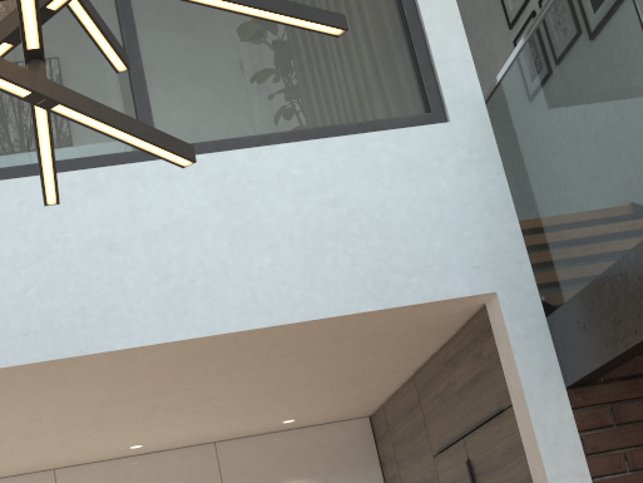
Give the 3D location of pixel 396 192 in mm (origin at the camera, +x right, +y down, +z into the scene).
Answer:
(279, -181, 4245)

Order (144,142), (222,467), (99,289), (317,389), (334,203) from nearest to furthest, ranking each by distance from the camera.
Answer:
1. (144,142)
2. (99,289)
3. (334,203)
4. (317,389)
5. (222,467)

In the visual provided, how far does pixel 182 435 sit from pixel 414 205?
6.53 ft

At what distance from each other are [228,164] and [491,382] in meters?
1.30

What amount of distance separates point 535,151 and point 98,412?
6.80 ft

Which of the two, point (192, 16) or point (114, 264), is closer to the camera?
point (114, 264)

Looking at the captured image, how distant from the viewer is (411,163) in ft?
14.1

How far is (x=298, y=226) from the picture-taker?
13.5 ft

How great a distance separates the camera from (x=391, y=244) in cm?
416

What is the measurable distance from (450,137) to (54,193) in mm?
2880

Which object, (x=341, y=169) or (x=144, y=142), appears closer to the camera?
(x=144, y=142)

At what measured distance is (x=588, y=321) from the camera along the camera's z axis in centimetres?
385

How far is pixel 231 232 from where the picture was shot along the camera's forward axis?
4064 millimetres

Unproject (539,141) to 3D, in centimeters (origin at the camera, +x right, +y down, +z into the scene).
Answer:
(78, -36, 414)

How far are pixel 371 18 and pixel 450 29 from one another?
0.32m

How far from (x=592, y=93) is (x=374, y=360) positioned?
62.9 inches

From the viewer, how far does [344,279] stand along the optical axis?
160 inches

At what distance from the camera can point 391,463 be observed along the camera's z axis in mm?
5780

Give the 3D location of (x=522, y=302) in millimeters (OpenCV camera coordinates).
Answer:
(733, 229, 4168)

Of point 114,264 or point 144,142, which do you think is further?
point 114,264

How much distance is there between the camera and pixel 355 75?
4.45 meters

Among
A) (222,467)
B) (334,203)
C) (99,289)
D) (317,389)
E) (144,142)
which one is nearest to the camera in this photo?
(144,142)

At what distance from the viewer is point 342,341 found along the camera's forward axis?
4.39 meters
